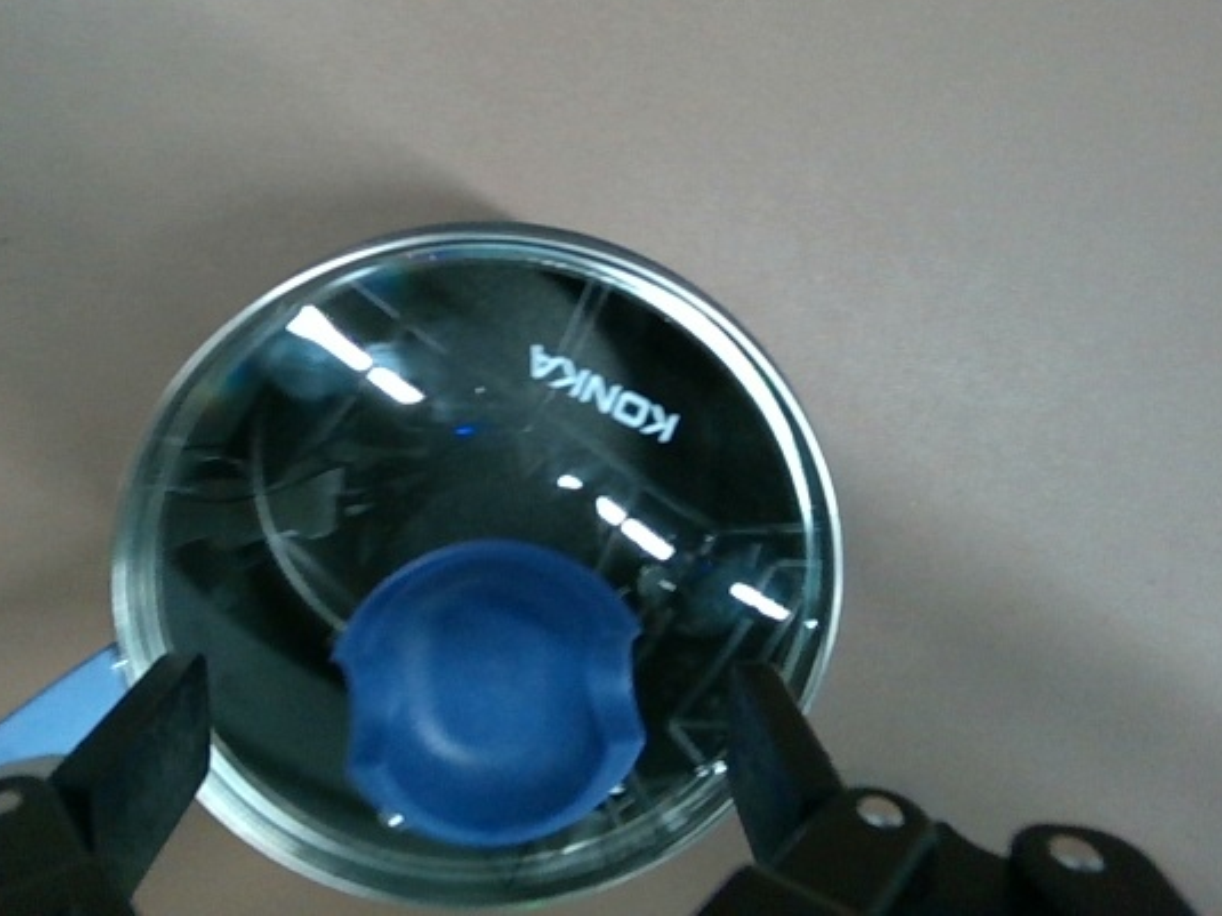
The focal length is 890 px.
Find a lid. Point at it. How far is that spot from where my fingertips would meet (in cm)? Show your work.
Where the fingertips would meet: at (470, 712), depth ≈ 16.4 cm
Lid: at (489, 384), depth ≈ 20.1 cm
Forward = object depth − fingertip depth = 20.1 − 16.4 = 3.7 cm
Right of the fingertips ≈ 0.2 cm
Down from the fingertips ≈ -6.1 cm
Total distance = √(forward² + right² + down²) = √(3.7² + 0.2² + (-6.1)²) = 7.1 cm
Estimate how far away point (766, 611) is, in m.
0.207
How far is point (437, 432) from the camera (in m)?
0.202
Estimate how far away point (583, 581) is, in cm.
17.4
